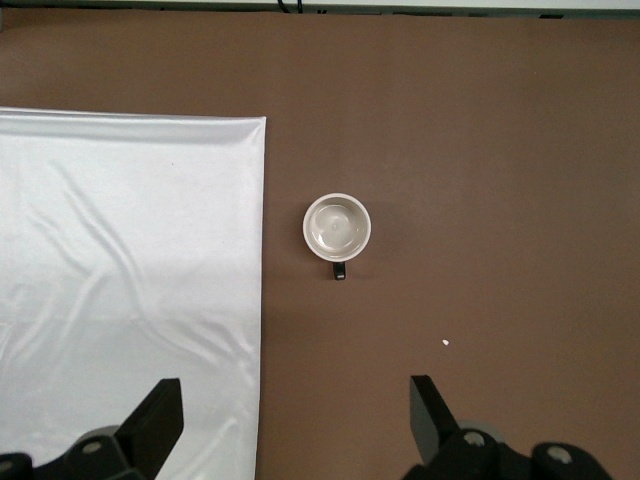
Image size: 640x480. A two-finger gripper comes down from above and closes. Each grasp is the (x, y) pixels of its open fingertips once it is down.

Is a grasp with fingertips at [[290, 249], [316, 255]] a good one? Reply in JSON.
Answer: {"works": false, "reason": "finger_hits_object"}

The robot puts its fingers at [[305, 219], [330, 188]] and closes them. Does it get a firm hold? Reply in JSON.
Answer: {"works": false, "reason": "slips"}

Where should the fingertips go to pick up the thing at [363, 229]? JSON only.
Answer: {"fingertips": [[342, 236], [374, 255]]}

